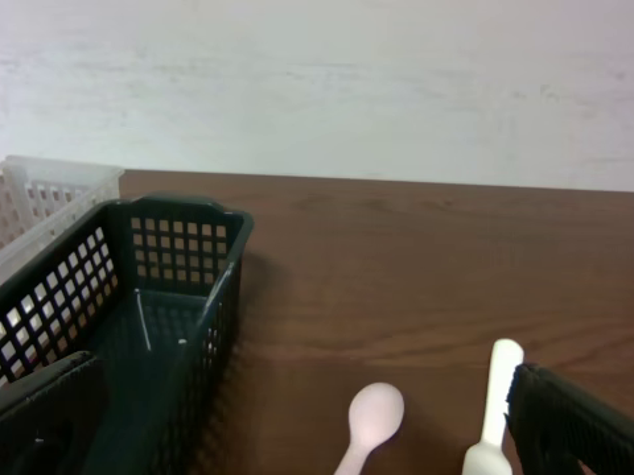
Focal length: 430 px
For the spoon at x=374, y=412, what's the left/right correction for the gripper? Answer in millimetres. right 45 millimeters
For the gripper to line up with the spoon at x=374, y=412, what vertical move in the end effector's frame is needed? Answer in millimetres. down 150 millimeters
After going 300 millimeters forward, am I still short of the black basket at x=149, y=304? no
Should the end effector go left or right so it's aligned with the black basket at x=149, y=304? left
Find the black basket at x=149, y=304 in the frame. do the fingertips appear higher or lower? lower
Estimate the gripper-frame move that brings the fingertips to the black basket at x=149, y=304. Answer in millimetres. left 133 millimeters, then down 133 millimeters, then forward 235 millimeters
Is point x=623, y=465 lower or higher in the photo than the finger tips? lower
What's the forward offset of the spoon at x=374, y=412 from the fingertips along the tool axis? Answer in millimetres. 135 millimeters
